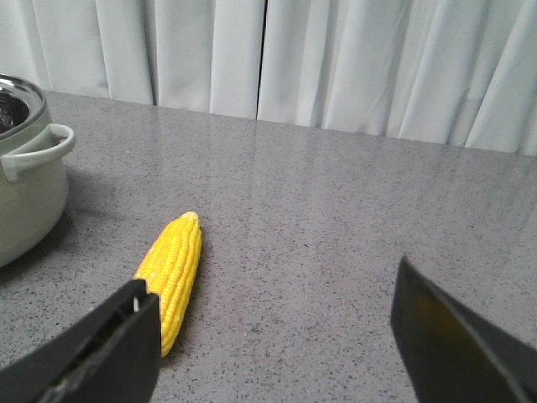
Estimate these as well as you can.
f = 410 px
From the fingertips, the distance to the pot at column 34, row 144 comes to 13.2in.
Along the gripper's pointing direction, the corn at column 169, row 266 lies ahead of the fingertips by 8.4in.
To reach the corn at column 169, row 266, the hand has to go left.
